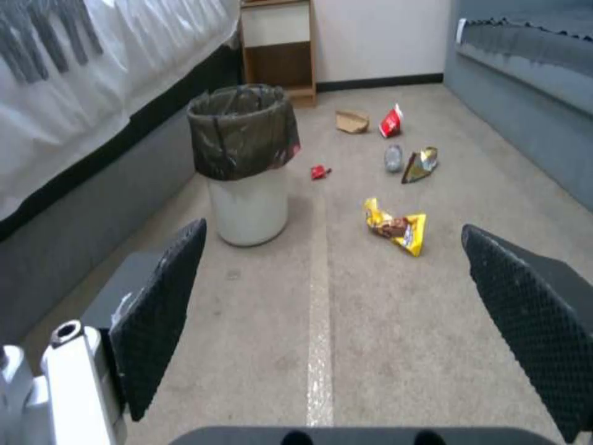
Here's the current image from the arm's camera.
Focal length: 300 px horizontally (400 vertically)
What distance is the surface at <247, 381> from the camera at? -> 49.0 centimetres
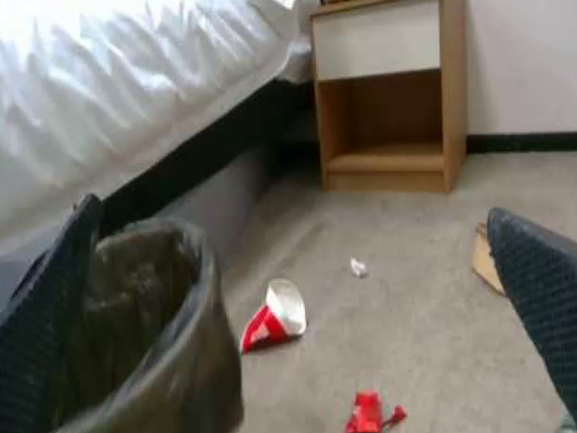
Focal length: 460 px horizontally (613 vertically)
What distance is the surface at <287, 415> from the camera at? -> 70.7 centimetres
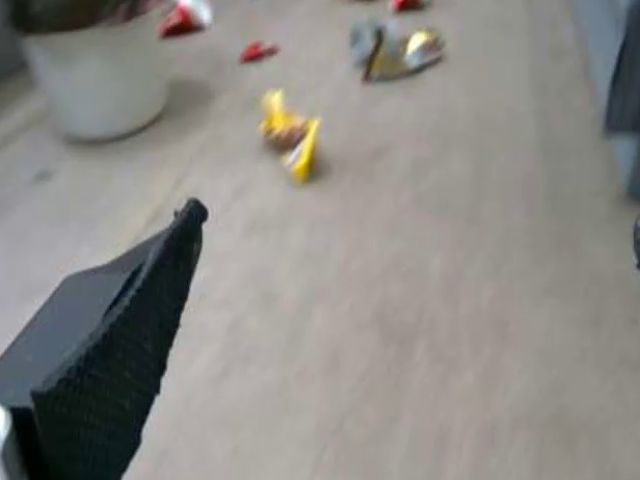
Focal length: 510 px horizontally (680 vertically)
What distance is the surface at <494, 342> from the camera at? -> 51.8 centimetres
